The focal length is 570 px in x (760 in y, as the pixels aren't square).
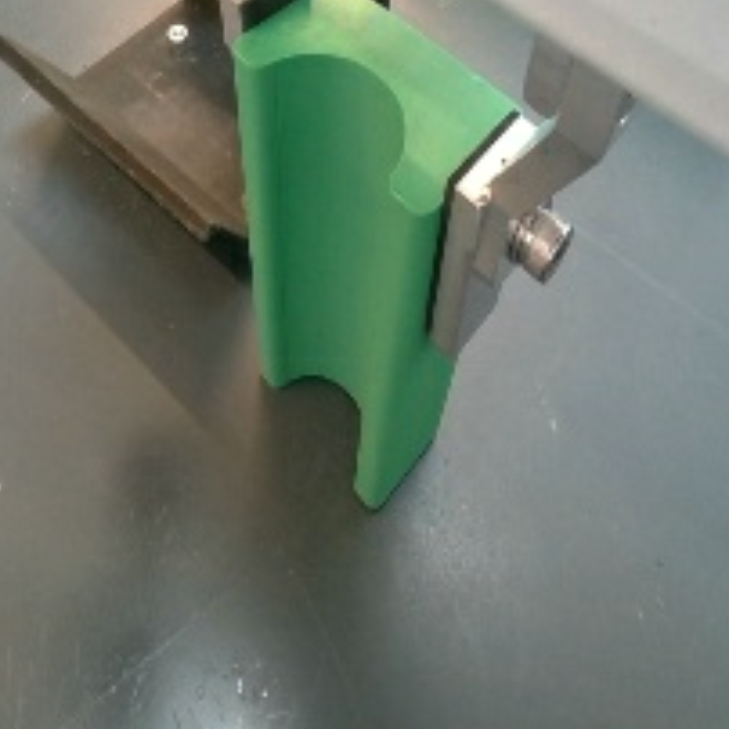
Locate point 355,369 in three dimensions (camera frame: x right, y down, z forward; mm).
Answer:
(-3, 1, 190)

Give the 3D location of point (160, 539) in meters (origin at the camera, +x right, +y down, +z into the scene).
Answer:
(-0.065, 0.042, 0.177)

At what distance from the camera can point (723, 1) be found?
61mm

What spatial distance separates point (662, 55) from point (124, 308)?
0.191 meters

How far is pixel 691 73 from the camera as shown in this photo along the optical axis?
0.066 meters

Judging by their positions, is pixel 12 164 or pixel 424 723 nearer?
pixel 424 723

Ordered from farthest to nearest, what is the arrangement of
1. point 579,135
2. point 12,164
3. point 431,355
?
point 12,164 > point 431,355 > point 579,135

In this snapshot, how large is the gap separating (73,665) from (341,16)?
0.152 meters

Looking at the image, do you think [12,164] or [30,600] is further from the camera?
[12,164]

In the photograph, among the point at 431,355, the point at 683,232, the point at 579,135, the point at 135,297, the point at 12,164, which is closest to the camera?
the point at 579,135

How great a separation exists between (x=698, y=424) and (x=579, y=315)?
0.169ft

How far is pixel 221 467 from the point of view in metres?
0.189

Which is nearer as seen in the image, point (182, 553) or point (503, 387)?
point (182, 553)

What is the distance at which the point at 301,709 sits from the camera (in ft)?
0.534

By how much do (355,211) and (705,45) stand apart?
93 mm

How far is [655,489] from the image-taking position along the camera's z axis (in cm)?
20.4

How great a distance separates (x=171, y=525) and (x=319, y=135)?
104 millimetres

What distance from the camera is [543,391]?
0.705 feet

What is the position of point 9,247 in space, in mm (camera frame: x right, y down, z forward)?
(-142, -35, 216)

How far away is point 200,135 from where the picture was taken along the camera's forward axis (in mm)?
242

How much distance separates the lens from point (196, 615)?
0.169 meters

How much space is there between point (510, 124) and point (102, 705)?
156mm

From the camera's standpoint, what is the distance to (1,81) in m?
0.253
